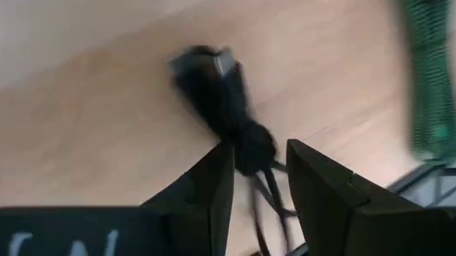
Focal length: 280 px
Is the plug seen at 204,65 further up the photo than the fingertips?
yes
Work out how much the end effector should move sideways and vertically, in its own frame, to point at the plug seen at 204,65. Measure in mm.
22 left and 34 up
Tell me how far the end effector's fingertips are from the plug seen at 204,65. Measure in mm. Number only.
41
